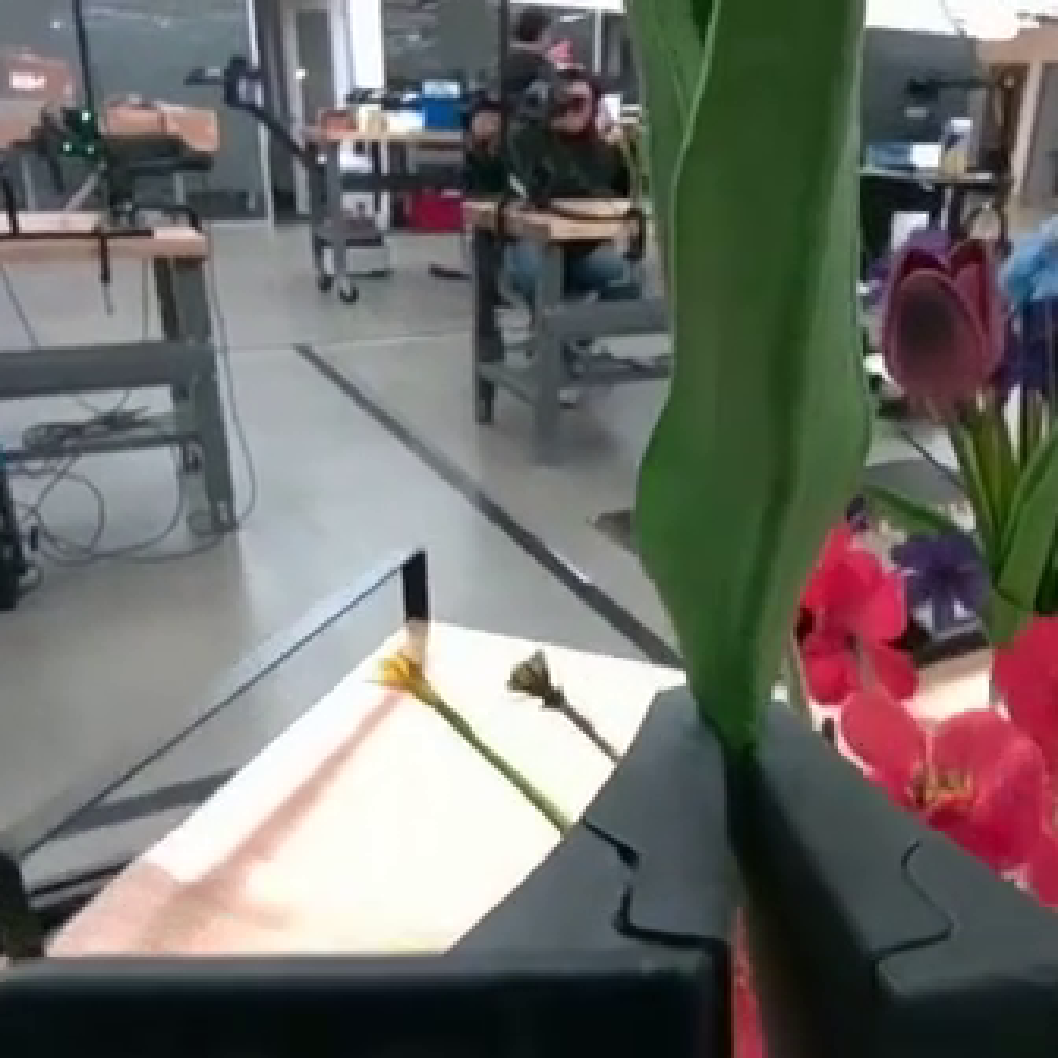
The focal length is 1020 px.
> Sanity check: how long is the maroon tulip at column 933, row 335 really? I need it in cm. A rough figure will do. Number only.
4
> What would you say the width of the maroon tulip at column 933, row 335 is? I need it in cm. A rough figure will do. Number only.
3
